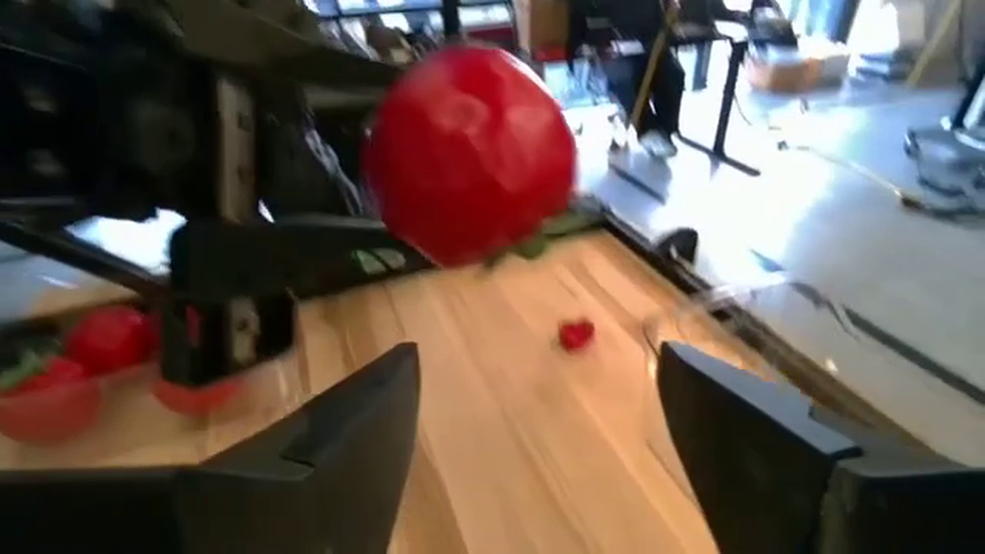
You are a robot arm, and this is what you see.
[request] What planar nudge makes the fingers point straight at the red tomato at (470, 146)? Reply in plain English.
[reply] That's 1.9 cm left and 4.2 cm up.
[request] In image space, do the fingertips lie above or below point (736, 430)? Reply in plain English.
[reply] In the photo, the fingertips are above point (736, 430).
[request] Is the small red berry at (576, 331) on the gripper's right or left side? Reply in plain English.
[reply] Right!
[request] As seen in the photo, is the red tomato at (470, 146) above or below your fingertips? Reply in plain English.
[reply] The red tomato at (470, 146) appears above the fingertips in the photo.
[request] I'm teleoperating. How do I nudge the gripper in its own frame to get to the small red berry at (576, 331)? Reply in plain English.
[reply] Move the gripper 6.2 cm right, 16.6 cm down and 34.8 cm forward.
